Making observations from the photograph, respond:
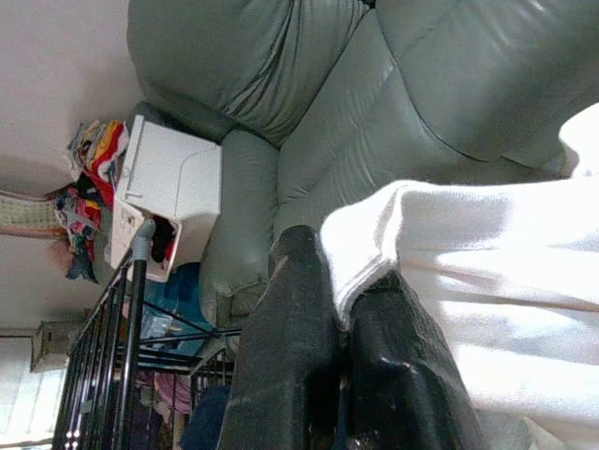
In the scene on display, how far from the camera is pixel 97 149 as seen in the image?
1410mm

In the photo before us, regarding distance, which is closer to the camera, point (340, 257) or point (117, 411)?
point (340, 257)

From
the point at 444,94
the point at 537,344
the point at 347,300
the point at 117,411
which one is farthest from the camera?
the point at 444,94

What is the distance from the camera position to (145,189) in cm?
104.4

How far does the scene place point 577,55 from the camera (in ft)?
1.717

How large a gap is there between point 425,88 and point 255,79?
1.834 ft

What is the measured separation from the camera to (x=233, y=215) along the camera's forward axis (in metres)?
1.065

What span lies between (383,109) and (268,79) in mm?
433

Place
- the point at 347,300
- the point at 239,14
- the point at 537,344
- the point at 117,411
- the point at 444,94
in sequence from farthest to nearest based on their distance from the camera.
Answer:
the point at 239,14 > the point at 444,94 > the point at 117,411 > the point at 537,344 > the point at 347,300

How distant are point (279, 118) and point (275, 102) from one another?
5.0 centimetres

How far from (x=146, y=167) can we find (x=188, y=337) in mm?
503

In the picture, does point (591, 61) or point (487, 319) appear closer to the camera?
point (487, 319)

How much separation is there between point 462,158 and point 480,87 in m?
0.131

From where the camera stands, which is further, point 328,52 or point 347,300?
point 328,52

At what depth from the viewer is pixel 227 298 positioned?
107.5 centimetres

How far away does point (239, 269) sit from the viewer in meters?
0.983

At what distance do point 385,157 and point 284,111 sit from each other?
474 mm

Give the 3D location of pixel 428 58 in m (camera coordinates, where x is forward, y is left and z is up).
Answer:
(0.665, -0.228, 0.297)

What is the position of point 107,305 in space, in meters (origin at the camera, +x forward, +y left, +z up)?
(0.699, 0.359, -0.148)

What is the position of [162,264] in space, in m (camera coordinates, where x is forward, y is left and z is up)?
(1.221, 0.447, -0.128)

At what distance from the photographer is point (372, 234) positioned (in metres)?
0.069

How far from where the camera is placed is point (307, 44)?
987 millimetres

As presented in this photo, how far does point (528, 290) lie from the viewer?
0.091 meters
